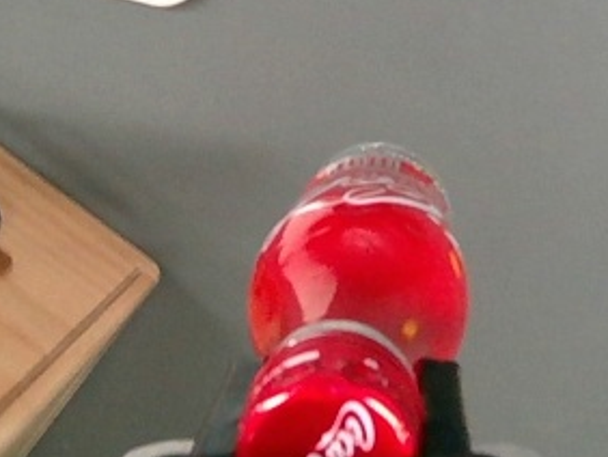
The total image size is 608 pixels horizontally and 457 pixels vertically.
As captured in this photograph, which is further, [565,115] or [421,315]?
[565,115]

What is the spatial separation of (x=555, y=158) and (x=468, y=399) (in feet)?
0.70

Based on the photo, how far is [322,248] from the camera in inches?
7.19

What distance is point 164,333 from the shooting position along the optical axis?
0.71 m

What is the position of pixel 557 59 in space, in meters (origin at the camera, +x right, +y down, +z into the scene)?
(0.186, -0.124, 0.588)

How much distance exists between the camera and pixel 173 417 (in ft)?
2.43

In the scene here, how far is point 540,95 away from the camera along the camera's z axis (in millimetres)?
599

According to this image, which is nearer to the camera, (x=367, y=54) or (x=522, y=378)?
(x=367, y=54)

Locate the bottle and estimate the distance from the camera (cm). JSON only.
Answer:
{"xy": [356, 292], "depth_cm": 17.4}

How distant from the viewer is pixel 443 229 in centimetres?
19.9

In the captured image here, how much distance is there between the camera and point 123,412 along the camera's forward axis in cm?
74.6

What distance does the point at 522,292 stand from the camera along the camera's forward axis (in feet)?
2.14

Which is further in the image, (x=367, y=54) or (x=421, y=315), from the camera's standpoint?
(x=367, y=54)

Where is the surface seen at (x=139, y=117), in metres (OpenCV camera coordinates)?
(-0.127, -0.087, 0.655)

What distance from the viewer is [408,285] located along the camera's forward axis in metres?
0.18

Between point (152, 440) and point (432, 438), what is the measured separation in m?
0.66

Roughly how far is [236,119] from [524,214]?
23.4 centimetres

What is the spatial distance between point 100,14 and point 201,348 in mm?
282
